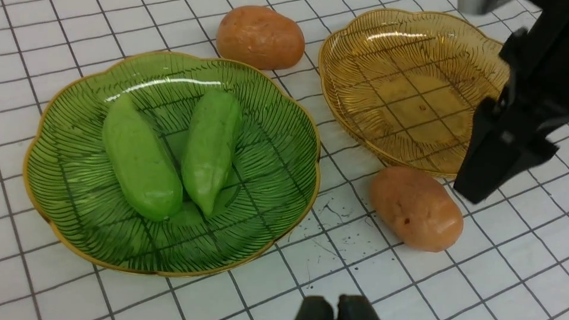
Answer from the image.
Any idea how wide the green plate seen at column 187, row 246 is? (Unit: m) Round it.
0.24

